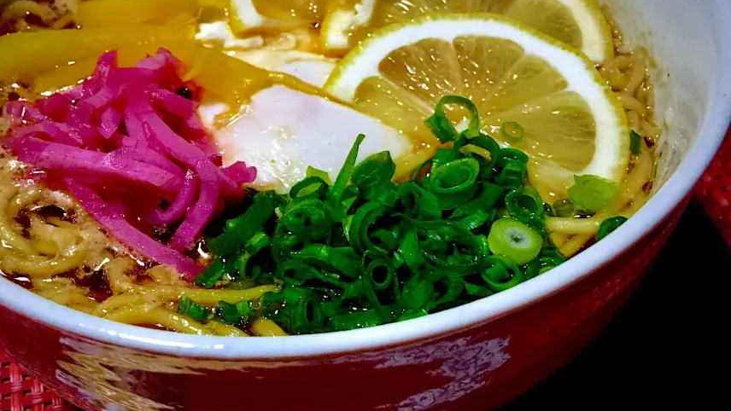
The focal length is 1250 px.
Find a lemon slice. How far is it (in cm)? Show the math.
Pixel: (500, 86)
Edges: (353, 49), (626, 135)
Size in pixels = √((626 − 353)² + (135 − 49)²) = 286 px
Real size ≈ 6.0 cm
Depth = focal length × real size ÷ size in pixels = 1250 × 6.0 ÷ 286 = 26.2 cm
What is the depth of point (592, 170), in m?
0.25
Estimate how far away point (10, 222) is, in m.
0.25
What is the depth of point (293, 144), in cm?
25.9
